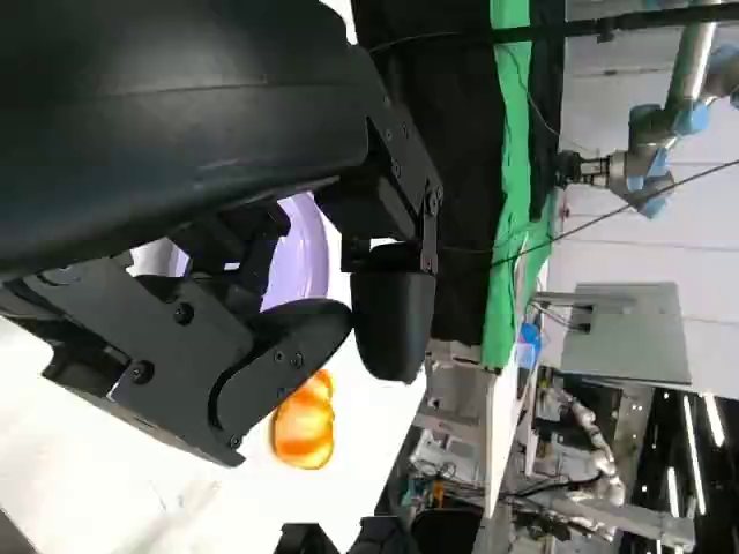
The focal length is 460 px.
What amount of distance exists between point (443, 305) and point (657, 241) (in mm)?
1100

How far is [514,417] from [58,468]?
108.1 centimetres

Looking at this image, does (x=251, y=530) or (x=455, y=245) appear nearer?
(x=251, y=530)

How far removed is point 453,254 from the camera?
912 millimetres

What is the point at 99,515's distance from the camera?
11.22 inches

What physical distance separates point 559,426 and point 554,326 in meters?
0.40

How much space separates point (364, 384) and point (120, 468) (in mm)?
346

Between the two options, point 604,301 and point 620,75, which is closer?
point 604,301

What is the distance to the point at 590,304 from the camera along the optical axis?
122.5cm

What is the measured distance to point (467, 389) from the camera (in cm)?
182.3

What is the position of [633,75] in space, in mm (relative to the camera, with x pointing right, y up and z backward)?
(906, 718, -1581)

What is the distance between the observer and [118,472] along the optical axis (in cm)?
29.6

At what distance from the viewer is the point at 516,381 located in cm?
117.1

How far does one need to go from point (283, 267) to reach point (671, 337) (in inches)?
39.65

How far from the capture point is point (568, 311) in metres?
1.30

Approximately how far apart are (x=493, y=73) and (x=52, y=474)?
2.717ft

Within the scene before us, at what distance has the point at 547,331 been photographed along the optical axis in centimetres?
134.2

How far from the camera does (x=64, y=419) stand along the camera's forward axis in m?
0.26

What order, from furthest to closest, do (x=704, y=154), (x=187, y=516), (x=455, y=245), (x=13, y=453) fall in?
(x=704, y=154), (x=455, y=245), (x=187, y=516), (x=13, y=453)

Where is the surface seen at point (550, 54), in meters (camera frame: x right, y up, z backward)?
(0.452, 0.583, -1.168)

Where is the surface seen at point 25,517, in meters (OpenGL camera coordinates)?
(-0.192, -0.132, -0.247)

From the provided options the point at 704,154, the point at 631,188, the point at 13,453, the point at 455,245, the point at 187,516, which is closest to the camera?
the point at 13,453

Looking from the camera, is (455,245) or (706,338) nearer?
(455,245)
